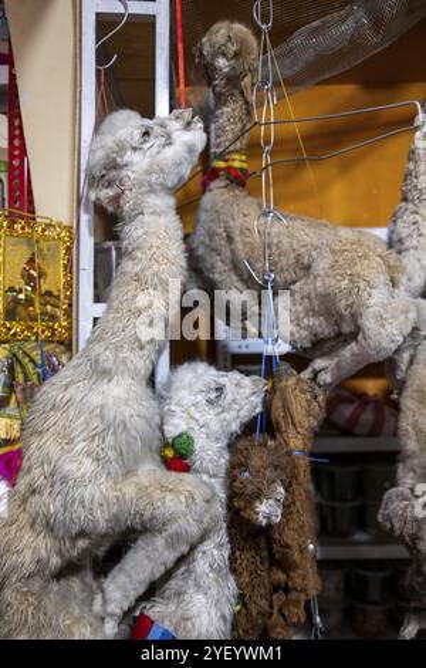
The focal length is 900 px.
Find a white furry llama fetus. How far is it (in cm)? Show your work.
Location: (209, 462)
Endpoints: (169, 630), (217, 371)
Size in pixels = sqrt((217 - 169)^2 + (630 - 371)^2) = 263 px
True size ≈ 30.0 cm
Depth = focal length * true size / size in pixels = 900 * 30.0 / 263 = 102.7 cm
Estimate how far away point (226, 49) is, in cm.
109.4
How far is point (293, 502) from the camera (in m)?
1.006
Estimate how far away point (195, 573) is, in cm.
102.3
